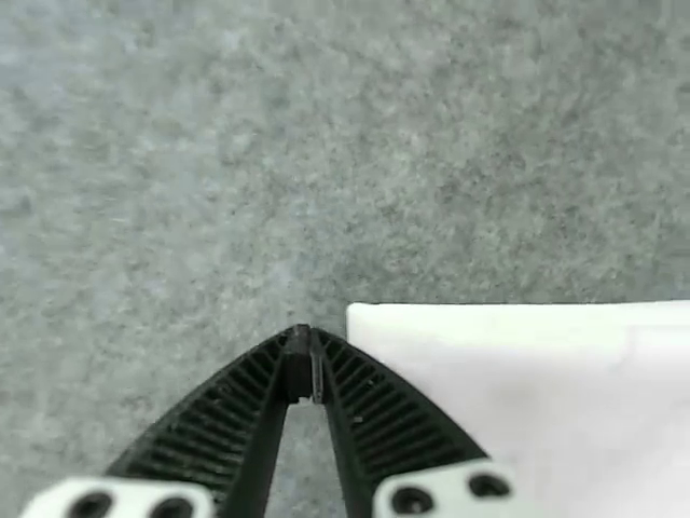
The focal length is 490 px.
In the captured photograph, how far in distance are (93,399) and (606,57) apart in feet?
0.539

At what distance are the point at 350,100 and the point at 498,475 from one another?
0.091 m

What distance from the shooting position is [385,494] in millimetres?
72

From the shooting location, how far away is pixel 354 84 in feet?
0.410

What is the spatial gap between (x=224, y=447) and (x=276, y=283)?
0.054 meters

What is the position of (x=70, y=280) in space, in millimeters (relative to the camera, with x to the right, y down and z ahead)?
(-70, 7, 131)

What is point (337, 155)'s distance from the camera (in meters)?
0.128

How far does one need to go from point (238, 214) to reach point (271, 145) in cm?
2.0

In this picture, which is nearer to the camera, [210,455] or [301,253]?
[210,455]

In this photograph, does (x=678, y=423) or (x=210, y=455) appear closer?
(x=210, y=455)

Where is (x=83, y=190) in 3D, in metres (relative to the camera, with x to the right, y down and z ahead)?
(-0.065, -0.016, 0.127)

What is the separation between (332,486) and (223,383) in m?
0.062

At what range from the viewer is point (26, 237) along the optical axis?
12.9cm

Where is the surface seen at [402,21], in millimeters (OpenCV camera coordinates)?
(17, -58, 123)

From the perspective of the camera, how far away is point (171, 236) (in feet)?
0.427

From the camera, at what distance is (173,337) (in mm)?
134

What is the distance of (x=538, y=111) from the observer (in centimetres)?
12.8

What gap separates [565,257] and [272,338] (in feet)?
0.270

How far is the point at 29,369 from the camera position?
135 millimetres

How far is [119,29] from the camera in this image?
0.121 meters

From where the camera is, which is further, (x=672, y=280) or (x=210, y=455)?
(x=672, y=280)
